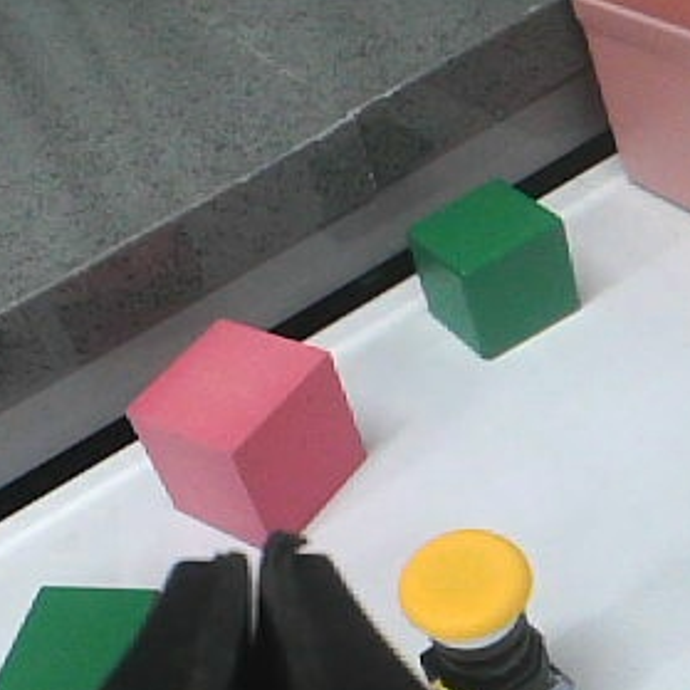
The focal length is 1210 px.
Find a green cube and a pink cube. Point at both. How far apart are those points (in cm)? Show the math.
Green cube: at (490, 255), depth ≈ 49.3 cm
Pink cube: at (251, 436), depth ≈ 44.8 cm
Difference across the image ≈ 12.0 cm
Depth difference = 49.3 - 44.8 = 4.5 cm
Distance = sqrt(difference across the image^2 + depth difference^2) = sqrt(12.0^2 + 4.5^2) = 12.8 cm
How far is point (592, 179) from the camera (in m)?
0.592
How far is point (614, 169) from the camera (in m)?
0.593
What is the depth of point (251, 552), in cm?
48.2
